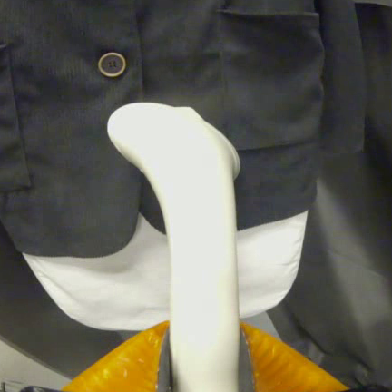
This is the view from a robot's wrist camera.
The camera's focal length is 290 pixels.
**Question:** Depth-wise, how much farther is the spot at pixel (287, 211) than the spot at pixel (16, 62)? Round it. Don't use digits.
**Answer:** eleven centimetres

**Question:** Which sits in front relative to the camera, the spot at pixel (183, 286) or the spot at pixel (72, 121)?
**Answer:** the spot at pixel (183, 286)

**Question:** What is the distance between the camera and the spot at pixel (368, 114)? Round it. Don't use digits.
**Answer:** fifty-one centimetres

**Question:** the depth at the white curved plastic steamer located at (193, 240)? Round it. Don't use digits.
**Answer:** thirteen centimetres

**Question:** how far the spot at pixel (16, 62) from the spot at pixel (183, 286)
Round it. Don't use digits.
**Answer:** twenty-three centimetres

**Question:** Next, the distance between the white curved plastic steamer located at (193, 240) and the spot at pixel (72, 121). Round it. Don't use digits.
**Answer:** sixteen centimetres

